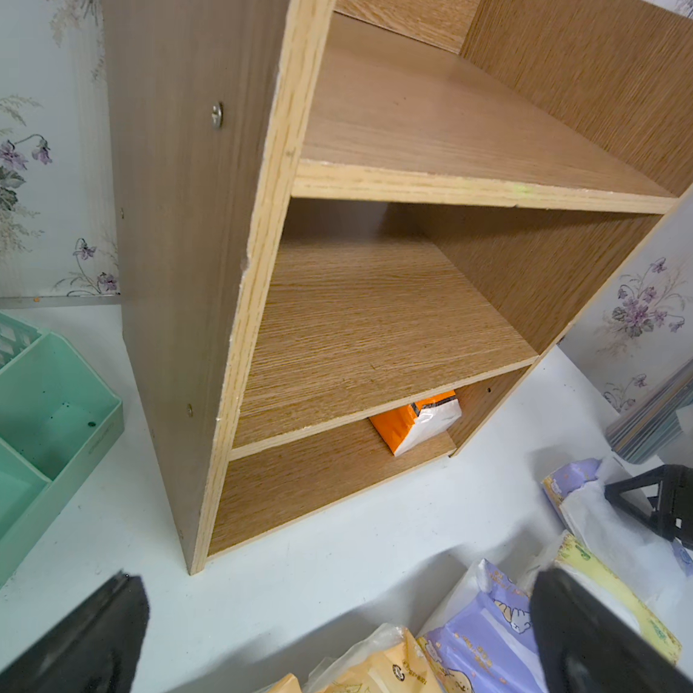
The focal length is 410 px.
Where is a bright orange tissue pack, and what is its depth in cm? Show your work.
Position in the image: (416, 419)
Edges: (381, 437), (461, 410)
Span in the image = sqrt((461 - 381)^2 + (437 - 410)^2) = 84 px
Real span: about 9.2 cm
Depth = focal length * real span / span in the image = 410 * 9.2 / 84 = 44.9 cm
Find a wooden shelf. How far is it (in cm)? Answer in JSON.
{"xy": [364, 314], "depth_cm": 34.5}
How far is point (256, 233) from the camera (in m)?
0.132
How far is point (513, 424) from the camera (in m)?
0.583
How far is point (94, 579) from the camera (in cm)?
31.2
